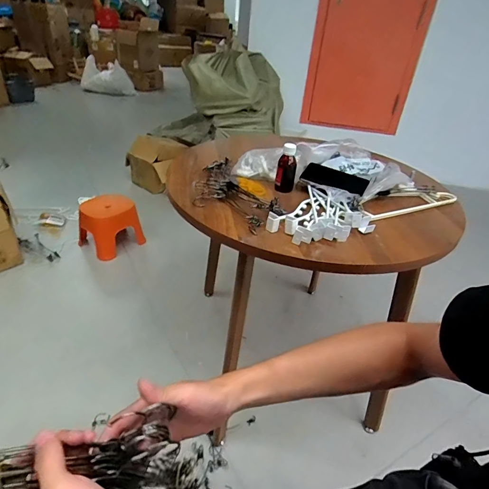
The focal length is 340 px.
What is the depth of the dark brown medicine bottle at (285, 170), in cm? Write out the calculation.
Edges: (291, 142), (282, 192)
Actual span ≈ 12.3 cm
Apparent span = sqrt((291 - 282)^2 + (192 - 142)^2) = 51 px
Distance = focal length * actual span / apparent span = 340 * 12.3 / 51 = 82.0 cm
